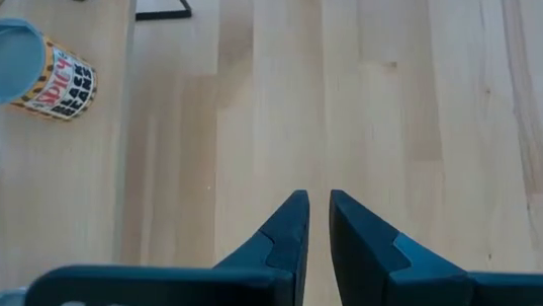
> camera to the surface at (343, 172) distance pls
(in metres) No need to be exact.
0.41
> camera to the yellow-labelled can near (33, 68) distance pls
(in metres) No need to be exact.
0.24
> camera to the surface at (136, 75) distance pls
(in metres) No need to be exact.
0.46
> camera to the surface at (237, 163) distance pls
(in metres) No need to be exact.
0.42
